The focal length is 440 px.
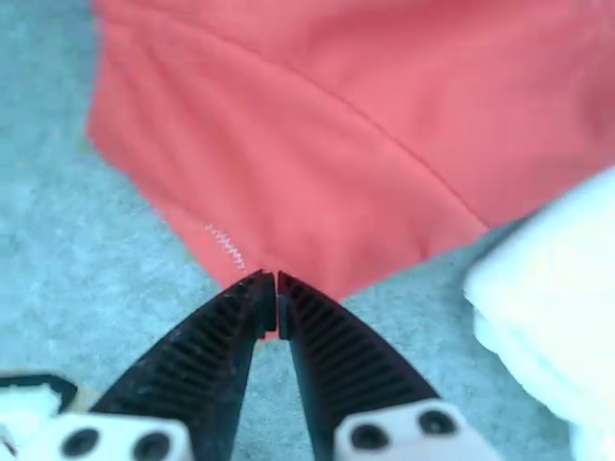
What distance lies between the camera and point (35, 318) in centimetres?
18.8

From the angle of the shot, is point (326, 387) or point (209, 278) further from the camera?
point (209, 278)

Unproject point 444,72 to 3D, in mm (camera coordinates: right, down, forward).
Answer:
(43, -46, 132)

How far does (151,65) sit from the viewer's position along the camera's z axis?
0.444 ft

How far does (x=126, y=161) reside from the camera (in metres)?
0.152

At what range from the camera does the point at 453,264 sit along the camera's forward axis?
0.172 meters

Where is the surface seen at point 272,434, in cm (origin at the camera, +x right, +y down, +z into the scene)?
(-1.5, 10.4, 21.9)

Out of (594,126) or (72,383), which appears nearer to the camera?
(594,126)

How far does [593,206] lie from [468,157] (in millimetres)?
44

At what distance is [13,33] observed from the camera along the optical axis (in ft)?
0.450

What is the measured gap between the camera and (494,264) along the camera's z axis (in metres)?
0.154

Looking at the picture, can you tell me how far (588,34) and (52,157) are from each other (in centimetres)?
17.9

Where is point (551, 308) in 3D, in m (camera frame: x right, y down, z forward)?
(0.088, 0.029, 0.154)

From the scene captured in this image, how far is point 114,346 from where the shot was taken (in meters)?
0.194

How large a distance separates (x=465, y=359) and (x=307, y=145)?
0.123 meters

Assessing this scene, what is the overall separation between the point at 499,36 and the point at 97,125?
0.131m

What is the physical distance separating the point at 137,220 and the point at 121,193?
12 millimetres

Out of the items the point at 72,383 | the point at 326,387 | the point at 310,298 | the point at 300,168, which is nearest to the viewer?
the point at 326,387

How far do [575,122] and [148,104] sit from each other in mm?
134

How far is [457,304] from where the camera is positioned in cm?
18.1

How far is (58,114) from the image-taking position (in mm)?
149

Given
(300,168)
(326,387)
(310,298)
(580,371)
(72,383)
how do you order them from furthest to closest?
(72,383), (580,371), (300,168), (310,298), (326,387)

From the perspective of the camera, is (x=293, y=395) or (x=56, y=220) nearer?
(x=56, y=220)
